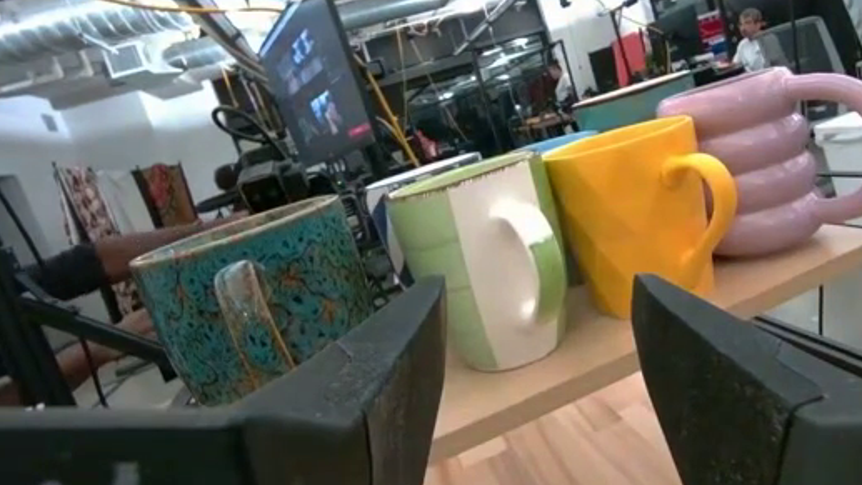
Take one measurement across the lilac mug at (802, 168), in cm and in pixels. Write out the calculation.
Actual span ≈ 9.4 cm
Edge pixels: (761, 72), (825, 222)
Apparent span = √((825 − 761)² + (222 − 72)²) = 163 px
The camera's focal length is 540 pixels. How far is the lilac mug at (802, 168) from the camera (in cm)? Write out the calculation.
Distance = focal length × actual span ÷ apparent span = 540 × 9.4 ÷ 163 = 31.1 cm
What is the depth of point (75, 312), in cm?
65.0
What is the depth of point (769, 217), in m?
0.312
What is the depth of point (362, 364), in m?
0.068
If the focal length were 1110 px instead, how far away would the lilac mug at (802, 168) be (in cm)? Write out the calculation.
Distance = focal length × actual span ÷ apparent span = 1110 × 9.4 ÷ 163 = 64.0 cm
